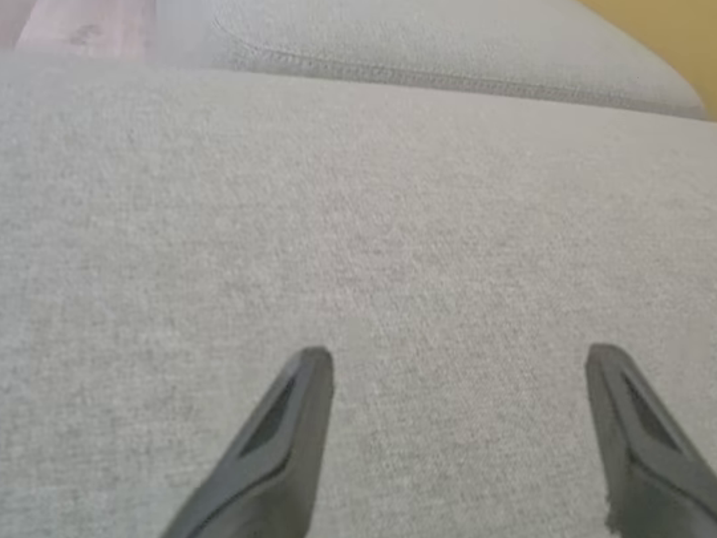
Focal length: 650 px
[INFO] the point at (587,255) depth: 25 cm.
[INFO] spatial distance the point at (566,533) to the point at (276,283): 11 cm.
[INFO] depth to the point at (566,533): 15 cm.
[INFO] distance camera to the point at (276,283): 20 cm.
